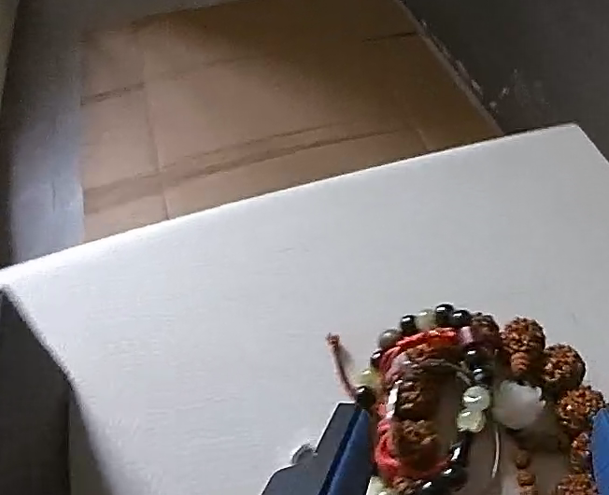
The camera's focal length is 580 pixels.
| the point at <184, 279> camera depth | 22.9 cm |
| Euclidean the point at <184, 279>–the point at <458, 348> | 11.2 cm |
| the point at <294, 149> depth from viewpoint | 89.8 cm |
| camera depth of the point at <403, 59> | 104.4 cm |
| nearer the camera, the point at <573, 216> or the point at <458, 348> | the point at <458, 348> |
